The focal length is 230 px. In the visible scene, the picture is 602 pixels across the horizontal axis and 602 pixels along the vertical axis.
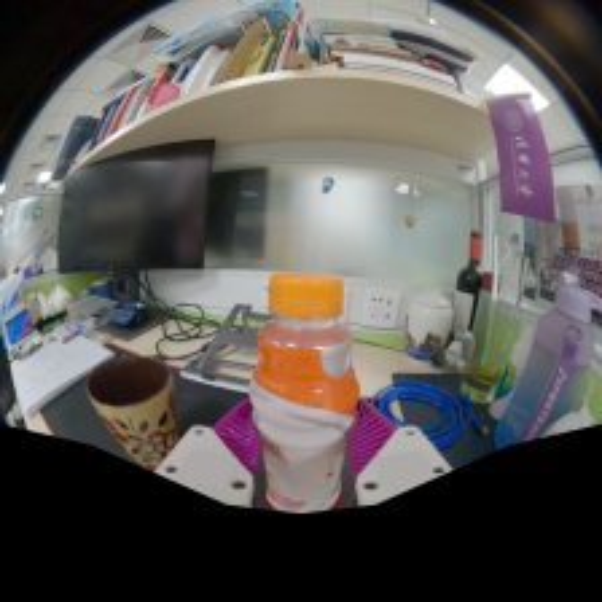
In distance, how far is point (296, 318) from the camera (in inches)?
3.85

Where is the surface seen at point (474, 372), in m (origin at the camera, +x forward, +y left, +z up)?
(0.293, -0.282, -0.119)

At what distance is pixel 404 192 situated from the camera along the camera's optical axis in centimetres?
45.4

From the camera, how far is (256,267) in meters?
0.555

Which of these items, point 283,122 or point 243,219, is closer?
point 283,122

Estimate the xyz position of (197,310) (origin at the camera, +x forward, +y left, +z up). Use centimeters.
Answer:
(58.3, 28.0, -2.9)

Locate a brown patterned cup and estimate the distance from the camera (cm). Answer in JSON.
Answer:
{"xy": [135, 409], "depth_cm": 11.9}

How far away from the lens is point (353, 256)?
511mm

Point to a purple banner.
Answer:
(522,162)

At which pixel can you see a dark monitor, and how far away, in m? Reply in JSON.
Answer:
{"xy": [135, 208], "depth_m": 0.429}

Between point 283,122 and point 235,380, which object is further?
point 283,122

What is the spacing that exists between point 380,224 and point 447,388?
0.365 m

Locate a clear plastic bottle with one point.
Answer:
[307,377]

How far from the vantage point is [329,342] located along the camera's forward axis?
0.320 feet

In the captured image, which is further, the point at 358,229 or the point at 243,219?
the point at 243,219

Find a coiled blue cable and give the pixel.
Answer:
(431, 415)

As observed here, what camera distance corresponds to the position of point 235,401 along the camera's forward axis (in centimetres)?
29.6

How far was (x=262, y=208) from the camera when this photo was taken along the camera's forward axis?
51.9 centimetres

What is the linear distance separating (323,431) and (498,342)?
0.342 meters

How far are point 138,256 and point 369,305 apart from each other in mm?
565

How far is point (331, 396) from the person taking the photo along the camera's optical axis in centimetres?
9.8

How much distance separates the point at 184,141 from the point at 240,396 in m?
0.558
